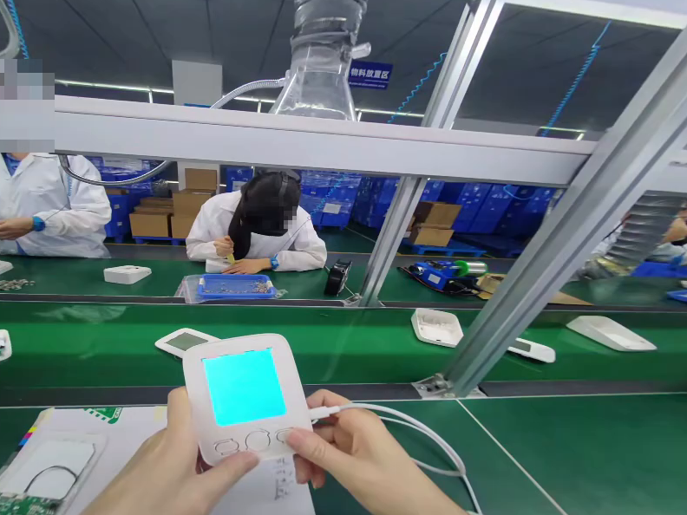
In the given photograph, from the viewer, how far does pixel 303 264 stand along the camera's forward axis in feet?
3.39

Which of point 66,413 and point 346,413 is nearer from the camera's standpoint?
point 346,413

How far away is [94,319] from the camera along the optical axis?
1.02 m

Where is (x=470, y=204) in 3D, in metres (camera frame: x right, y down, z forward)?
(2.214, -1.284, 6.337)

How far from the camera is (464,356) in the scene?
0.52m

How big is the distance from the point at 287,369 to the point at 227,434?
82 mm

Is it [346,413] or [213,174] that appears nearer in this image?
[346,413]

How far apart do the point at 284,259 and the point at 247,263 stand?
138 mm

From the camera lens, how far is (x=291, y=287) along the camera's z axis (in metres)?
1.08

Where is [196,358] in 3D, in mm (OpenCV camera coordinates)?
(-119, 111, 199)

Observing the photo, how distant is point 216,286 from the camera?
2.432 feet

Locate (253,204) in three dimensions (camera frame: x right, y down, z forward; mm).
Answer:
(-257, -205, 780)

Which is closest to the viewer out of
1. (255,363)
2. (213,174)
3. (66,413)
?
(255,363)

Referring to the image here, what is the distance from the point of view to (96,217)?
751 millimetres

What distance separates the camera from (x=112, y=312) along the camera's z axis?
1039mm

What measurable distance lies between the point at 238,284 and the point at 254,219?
0.27 meters

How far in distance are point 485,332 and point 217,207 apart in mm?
890

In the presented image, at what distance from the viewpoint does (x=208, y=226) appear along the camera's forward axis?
3.090ft

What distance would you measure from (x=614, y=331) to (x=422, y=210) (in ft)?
14.48

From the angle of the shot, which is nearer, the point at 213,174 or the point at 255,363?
the point at 255,363

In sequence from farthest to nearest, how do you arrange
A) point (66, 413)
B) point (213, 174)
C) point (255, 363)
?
1. point (213, 174)
2. point (66, 413)
3. point (255, 363)

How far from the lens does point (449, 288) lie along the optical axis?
1088 millimetres

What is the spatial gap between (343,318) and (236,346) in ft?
2.30
